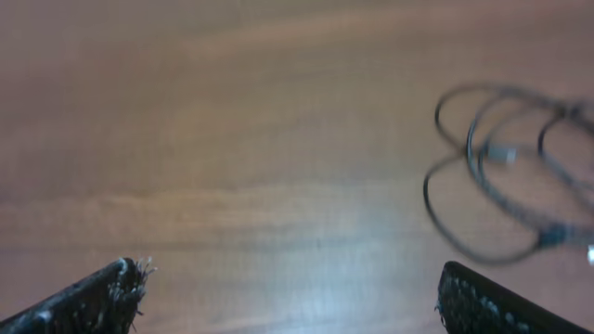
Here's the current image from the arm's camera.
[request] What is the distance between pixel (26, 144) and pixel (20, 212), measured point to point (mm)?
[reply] The distance is about 150 millimetres.
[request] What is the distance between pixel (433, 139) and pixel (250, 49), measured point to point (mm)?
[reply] The distance is about 371 millimetres.
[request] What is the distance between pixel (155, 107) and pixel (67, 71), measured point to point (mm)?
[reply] The distance is about 275 millimetres.
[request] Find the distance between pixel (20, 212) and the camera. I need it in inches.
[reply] I'd estimate 18.5 inches.
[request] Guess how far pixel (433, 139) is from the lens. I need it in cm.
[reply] About 41.5 centimetres.
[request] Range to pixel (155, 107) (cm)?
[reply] Looks like 53.9 centimetres.
